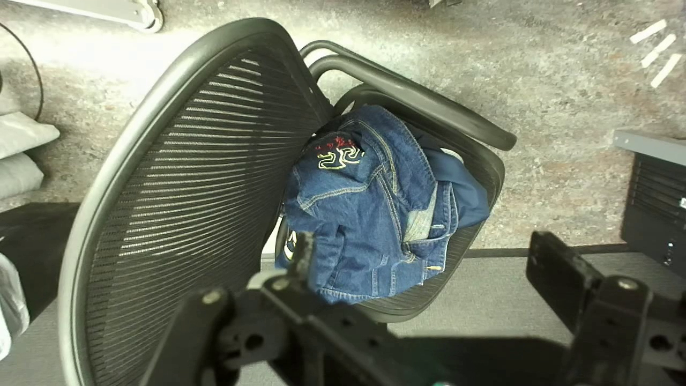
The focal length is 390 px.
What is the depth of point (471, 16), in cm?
116.4
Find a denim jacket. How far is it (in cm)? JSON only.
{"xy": [367, 197], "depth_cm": 68.8}
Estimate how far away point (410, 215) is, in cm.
70.9
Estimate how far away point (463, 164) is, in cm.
80.7
